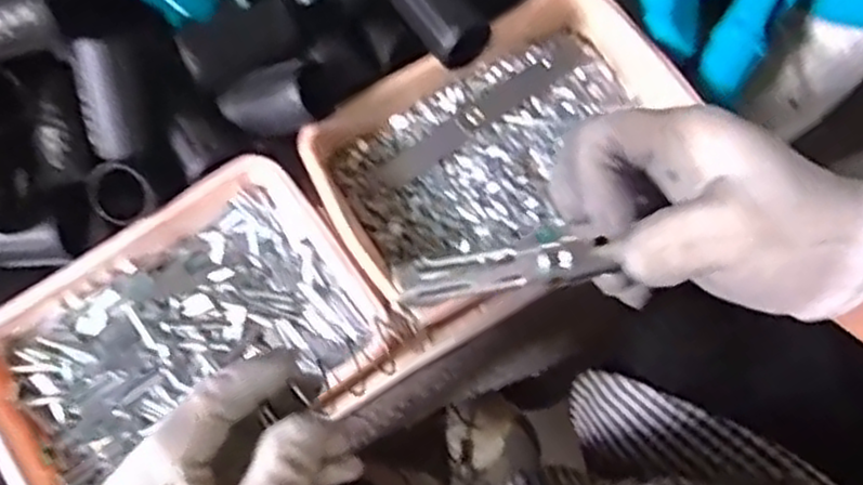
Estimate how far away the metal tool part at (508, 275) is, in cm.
31.7
